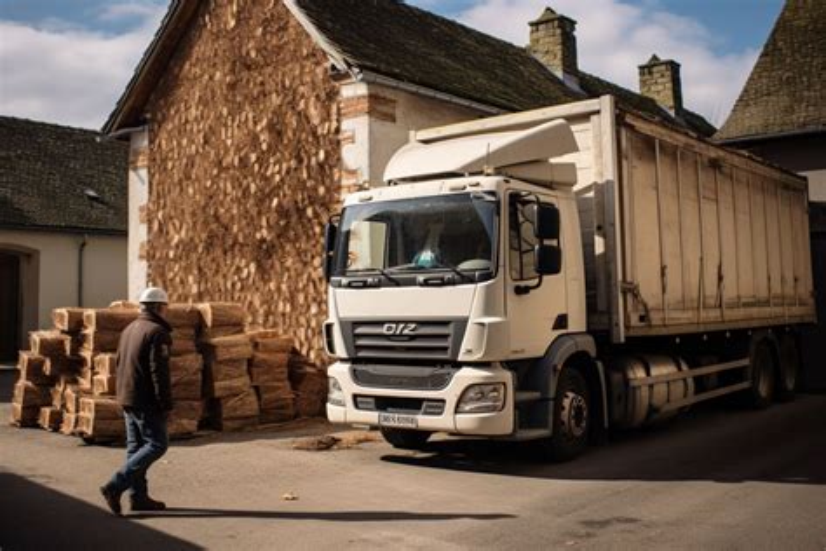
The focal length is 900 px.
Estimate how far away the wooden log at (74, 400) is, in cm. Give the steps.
Opposite edges: (74, 385), (74, 413)
True size ≈ 35.7 cm
Apparent size = 413 - 385 = 28 px
Depth = focal length * true size / apparent size = 900 * 35.7 / 28 = 1147.5 cm
